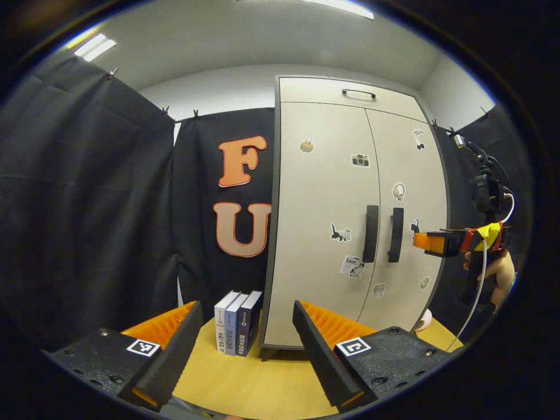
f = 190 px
Question: please estimate depth for the spot at 307,234
Answer in a sentence.
Answer: From the viewpoint of this photo, the spot at 307,234 is 17.7 inches away.

Question: Is the distance from the camera to the spot at 88,210 smaller than the distance from the camera to the spot at 221,119?
Answer: yes

Question: Pick the nearer of the spot at 177,272 and the spot at 316,116. Answer in a sentence.
Answer: Of the spot at 177,272 and the spot at 316,116, nearest the camera position is the spot at 316,116.

